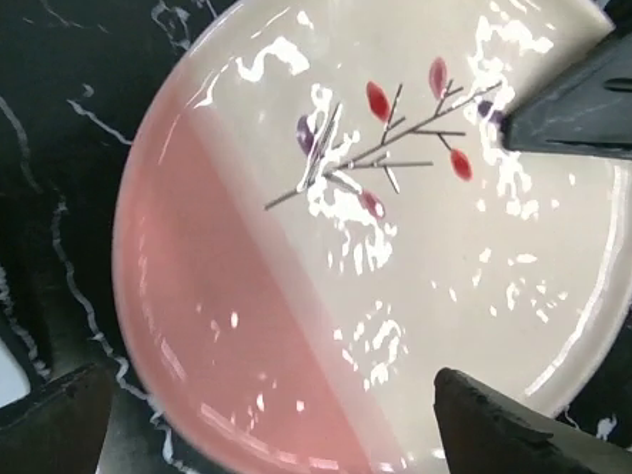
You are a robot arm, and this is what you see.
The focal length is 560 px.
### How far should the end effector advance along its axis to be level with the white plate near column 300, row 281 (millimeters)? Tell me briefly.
Around 60 mm to go.

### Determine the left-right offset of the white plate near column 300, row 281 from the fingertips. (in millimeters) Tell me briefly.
That's 8 mm to the right.

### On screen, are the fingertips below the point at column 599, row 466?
No.

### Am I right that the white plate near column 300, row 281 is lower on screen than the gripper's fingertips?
No.

